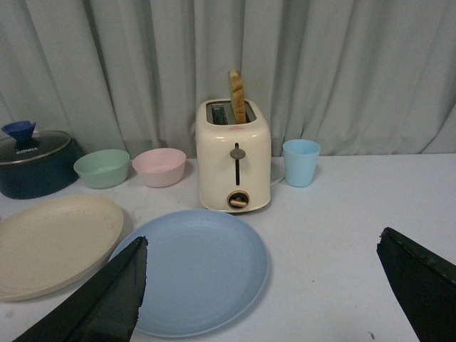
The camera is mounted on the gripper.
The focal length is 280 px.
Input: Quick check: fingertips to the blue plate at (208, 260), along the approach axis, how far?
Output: 23.1 cm
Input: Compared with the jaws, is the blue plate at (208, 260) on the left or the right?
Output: Left
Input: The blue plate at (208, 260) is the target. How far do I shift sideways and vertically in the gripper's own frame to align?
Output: 3.9 cm left, 25.9 cm down
